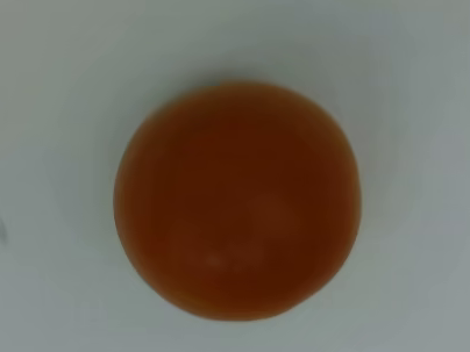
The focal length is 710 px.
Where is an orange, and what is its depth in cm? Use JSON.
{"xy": [236, 192], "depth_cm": 17.6}
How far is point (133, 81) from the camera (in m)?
0.218
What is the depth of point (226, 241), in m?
0.178
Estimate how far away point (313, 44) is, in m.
0.216
